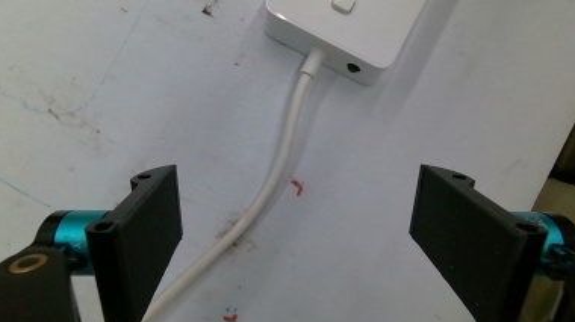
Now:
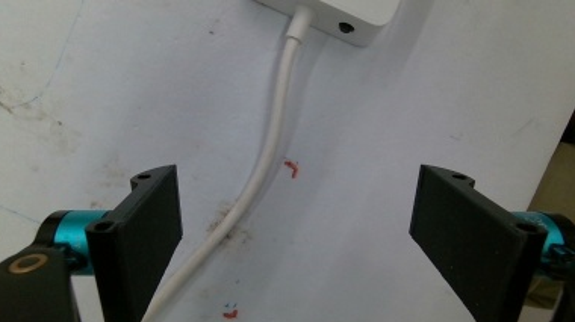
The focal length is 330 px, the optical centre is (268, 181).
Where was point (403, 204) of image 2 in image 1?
[397, 228]
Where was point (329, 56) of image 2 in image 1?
[337, 91]
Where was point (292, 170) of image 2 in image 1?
[298, 188]
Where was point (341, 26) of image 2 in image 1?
[349, 66]
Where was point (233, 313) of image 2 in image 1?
[233, 317]
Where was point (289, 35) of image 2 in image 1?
[303, 71]
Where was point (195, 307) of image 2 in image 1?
[199, 308]
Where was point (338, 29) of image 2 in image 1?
[346, 69]
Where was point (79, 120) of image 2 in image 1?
[114, 130]
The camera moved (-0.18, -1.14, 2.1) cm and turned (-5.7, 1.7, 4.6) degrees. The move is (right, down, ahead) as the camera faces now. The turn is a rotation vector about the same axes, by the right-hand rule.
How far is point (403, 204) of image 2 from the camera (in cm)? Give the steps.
Same point in image 1: (397, 228)
Lens distortion: small
With the camera's turn undone = (397, 228) rotated by (5.7, -1.7, -4.6) degrees = (387, 185)
Parallax in y = 185 - 204 = -19 px
Pixels from centre = 185 - 181 = 4 px
Depth = (focal length · move down - pixels from centre · move ahead) / parallax = (330 · (-1.14) - 4 · 2.1) / (-19) = (-376.2 - 8.4) / (-19) = -384.6 / (-19) = 20.2 cm
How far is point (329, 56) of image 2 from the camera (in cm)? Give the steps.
Same point in image 1: (337, 91)
Lens distortion: small
With the camera's turn undone = (337, 91) rotated by (5.7, -1.7, -4.6) degrees = (320, 50)
Parallax in x = 320 - 329 = -9 px, too small to triangulate
Depth by eye ≈ 19.5 cm
